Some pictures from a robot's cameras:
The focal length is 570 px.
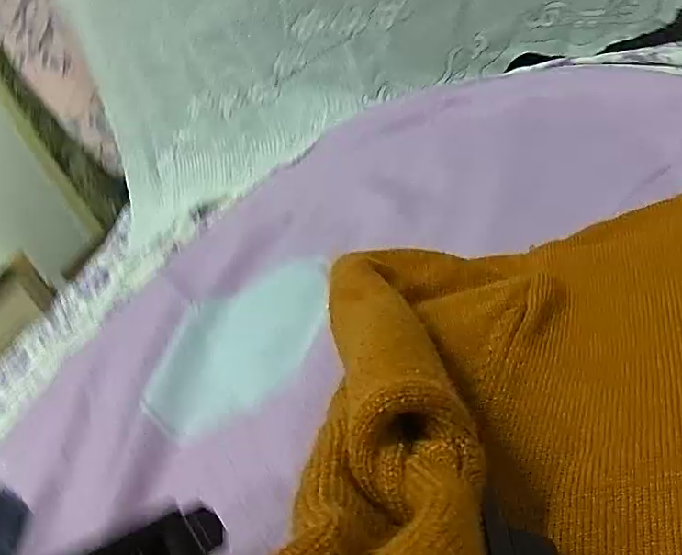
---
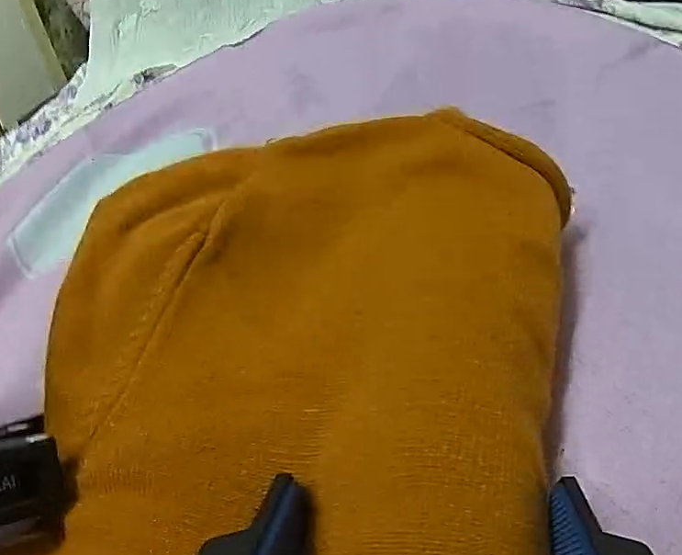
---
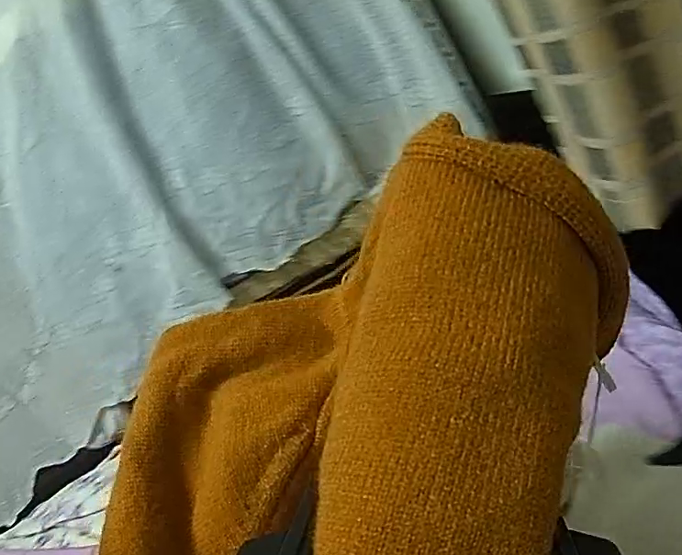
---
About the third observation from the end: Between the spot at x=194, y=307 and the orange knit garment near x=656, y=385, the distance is 374 millimeters.
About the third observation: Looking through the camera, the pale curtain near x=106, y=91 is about 757 millimeters away.
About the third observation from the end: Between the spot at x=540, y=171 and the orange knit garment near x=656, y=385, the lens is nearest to the orange knit garment near x=656, y=385.
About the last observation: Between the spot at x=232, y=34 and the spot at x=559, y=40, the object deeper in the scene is the spot at x=232, y=34.
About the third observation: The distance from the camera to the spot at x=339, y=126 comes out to 815 millimeters.
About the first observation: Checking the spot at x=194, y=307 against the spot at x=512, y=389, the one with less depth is the spot at x=512, y=389.
